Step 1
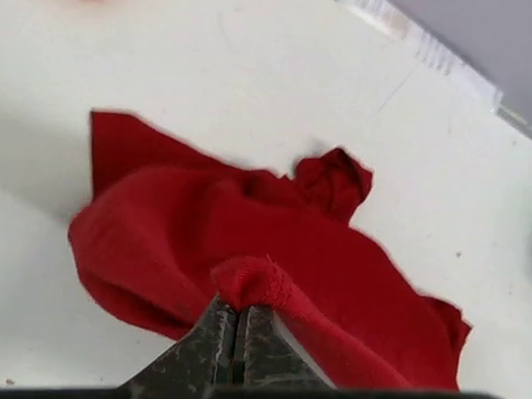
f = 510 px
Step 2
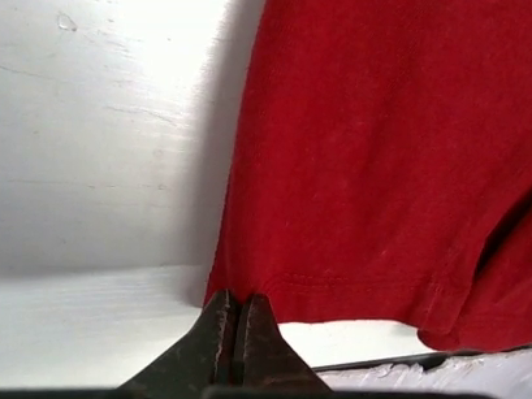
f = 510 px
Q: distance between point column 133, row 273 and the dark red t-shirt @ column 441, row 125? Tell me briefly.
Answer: About 100 millimetres, straight-line.
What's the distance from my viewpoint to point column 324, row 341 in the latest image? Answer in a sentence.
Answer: It's 210 millimetres away.
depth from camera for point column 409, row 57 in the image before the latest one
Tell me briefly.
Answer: 665 millimetres from the camera.
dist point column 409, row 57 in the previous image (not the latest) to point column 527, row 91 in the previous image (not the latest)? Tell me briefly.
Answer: Around 215 millimetres.
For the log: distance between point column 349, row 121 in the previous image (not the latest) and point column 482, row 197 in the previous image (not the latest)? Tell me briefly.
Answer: Looks like 237 millimetres.
